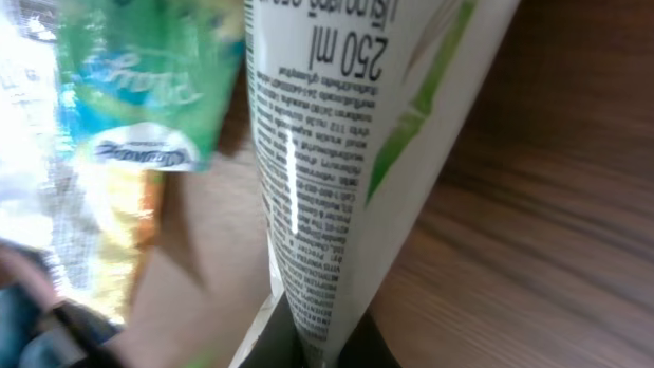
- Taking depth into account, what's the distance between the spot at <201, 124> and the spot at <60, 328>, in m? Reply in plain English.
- The real-world distance between the spot at <201, 124> and the spot at <60, 328> is approximately 0.447 m.
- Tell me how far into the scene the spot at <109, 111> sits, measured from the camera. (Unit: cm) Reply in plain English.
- The estimated depth of the spot at <109, 111> from the camera is 11.9 cm.
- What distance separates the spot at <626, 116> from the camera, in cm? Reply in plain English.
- The estimated depth of the spot at <626, 116> from the camera is 7.0 cm.
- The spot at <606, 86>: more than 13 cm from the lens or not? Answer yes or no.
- No.
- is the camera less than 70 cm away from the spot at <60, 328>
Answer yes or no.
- Yes.
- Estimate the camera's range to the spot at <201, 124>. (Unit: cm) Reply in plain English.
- The estimated depth of the spot at <201, 124> from the camera is 12.5 cm.
